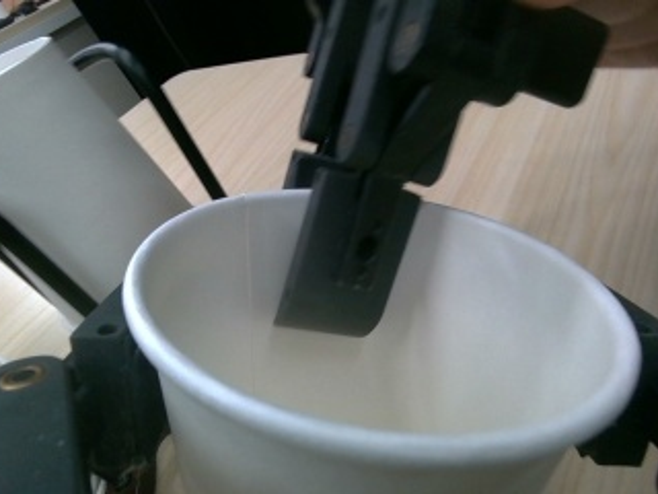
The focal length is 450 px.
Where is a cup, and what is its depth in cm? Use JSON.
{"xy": [443, 406], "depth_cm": 9.6}
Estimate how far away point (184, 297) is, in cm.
8.1
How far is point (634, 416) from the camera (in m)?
0.07
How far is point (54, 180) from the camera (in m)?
0.14
